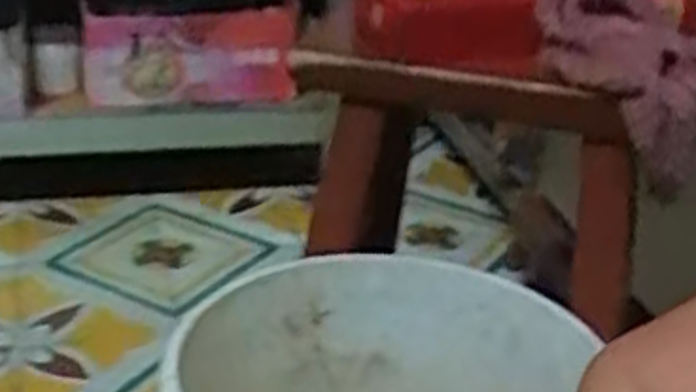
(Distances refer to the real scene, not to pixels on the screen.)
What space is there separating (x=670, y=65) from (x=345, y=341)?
1.116 ft

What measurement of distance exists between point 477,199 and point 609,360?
148.8 cm

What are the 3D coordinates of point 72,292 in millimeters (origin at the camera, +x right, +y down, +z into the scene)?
(-375, 132, 1478)

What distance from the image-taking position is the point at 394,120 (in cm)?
90.5

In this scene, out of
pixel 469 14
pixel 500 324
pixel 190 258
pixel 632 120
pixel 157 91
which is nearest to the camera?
pixel 632 120

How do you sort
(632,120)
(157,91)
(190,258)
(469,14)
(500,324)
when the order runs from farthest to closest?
1. (157,91)
2. (190,258)
3. (469,14)
4. (500,324)
5. (632,120)

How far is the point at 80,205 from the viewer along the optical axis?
1.78 meters

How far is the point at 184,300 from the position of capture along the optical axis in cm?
147.4

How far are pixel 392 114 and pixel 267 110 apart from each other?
119.0 cm

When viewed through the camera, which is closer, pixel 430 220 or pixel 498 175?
pixel 498 175

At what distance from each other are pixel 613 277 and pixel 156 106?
3.742 ft

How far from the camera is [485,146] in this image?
154.3cm

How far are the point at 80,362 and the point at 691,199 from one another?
788 mm

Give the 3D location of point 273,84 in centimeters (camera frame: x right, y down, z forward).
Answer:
(-14.1, -21.0, 204.8)

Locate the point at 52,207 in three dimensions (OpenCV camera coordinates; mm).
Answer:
(-482, 19, 1763)

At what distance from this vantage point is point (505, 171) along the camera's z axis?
1.57 meters

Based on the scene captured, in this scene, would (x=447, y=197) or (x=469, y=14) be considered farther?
(x=447, y=197)

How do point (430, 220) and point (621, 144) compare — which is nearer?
point (621, 144)

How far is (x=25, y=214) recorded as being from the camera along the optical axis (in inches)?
68.05

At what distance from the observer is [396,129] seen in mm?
919

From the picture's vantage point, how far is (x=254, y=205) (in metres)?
1.84

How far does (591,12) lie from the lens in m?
0.80

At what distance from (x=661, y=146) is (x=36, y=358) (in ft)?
2.70
